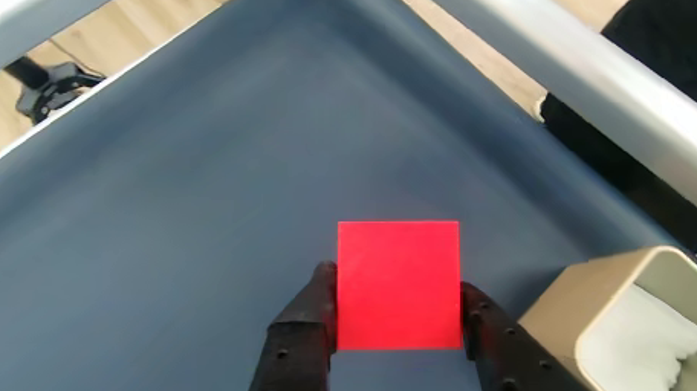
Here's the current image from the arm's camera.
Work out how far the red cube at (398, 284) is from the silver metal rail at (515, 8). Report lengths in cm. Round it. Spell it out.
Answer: seventeen centimetres
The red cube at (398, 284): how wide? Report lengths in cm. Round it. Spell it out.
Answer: four centimetres
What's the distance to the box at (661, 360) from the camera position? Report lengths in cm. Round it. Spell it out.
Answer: twenty-one centimetres
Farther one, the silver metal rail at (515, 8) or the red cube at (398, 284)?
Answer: the silver metal rail
